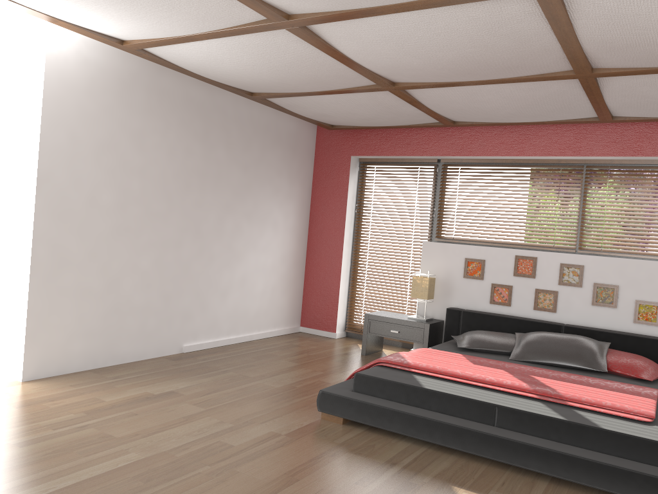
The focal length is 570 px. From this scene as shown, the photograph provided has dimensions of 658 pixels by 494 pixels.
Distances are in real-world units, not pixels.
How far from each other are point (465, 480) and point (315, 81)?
2.94 meters

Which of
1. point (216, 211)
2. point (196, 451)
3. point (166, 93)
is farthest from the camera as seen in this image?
point (216, 211)

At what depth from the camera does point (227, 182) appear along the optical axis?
5.51m

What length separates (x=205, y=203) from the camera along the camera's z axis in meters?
5.29

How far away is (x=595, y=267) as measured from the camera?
16.7 ft

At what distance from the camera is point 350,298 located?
6691 mm

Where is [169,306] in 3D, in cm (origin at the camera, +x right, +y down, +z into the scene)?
(-140, 52, 502)

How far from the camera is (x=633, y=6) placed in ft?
8.60

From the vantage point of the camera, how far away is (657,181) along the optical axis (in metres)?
5.14

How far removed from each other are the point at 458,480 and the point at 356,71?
273 cm

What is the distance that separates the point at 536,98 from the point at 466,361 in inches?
80.4

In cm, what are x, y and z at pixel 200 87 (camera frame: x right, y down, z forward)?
(-115, -143, 511)

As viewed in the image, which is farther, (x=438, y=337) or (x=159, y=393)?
(x=438, y=337)

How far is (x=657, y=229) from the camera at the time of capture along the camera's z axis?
16.7 feet

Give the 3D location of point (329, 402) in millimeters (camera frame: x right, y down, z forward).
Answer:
(6, 990, 3619)

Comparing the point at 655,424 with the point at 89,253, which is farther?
the point at 89,253

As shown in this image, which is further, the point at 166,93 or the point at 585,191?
the point at 585,191

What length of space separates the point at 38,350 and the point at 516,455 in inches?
126

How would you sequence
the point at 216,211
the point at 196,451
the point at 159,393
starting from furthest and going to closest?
the point at 216,211, the point at 159,393, the point at 196,451

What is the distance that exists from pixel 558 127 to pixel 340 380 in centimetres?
311

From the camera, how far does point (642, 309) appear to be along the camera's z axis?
488 cm

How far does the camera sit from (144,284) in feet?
15.6

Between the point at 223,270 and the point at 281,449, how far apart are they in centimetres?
272
